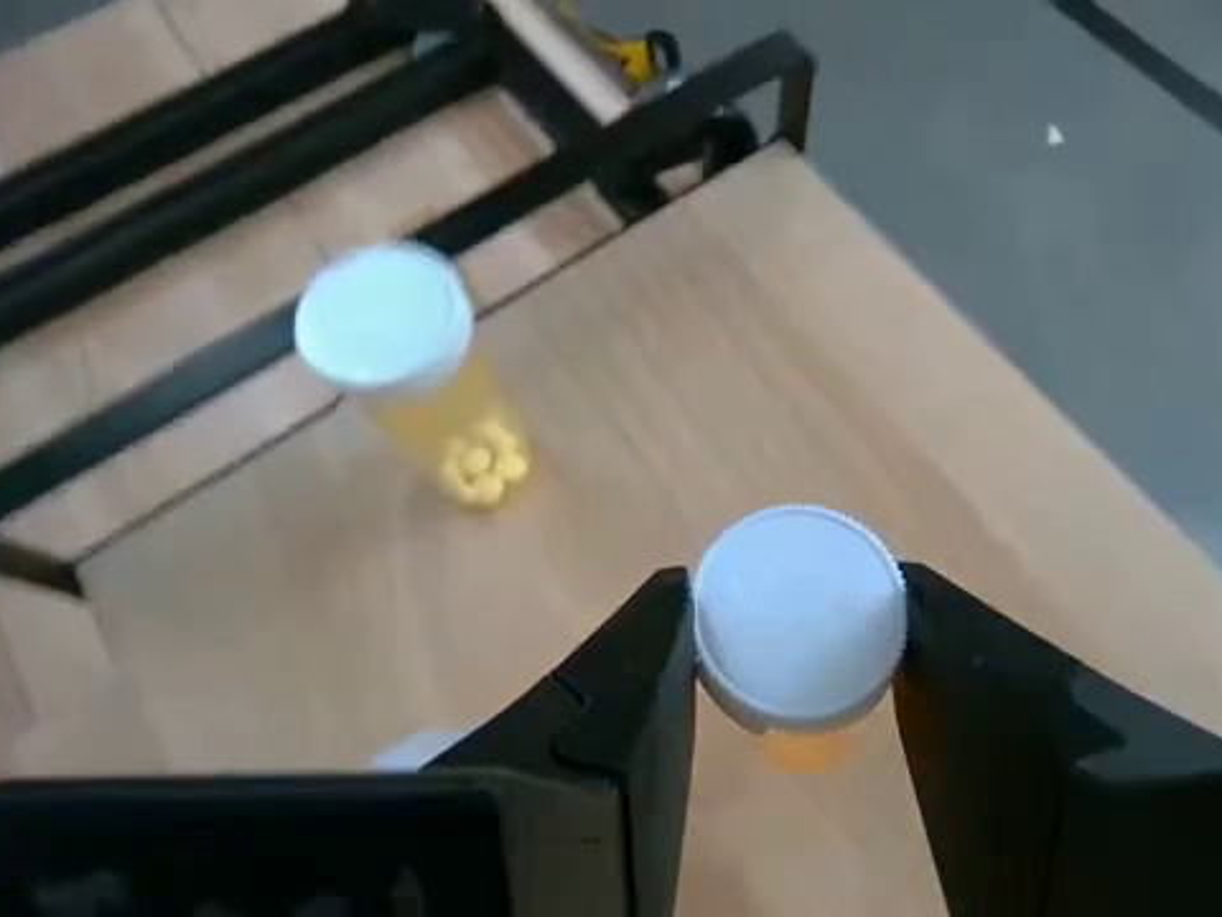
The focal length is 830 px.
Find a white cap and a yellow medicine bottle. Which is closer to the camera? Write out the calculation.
White cap: pixel (795, 584), depth ≈ 10.0 cm
Yellow medicine bottle: pixel (383, 309), depth ≈ 12.9 cm
Comparison: 10.0 < 12.9
Closer to the camera: white cap
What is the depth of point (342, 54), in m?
0.420
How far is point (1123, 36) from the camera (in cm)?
161.1
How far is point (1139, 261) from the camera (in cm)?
140.0
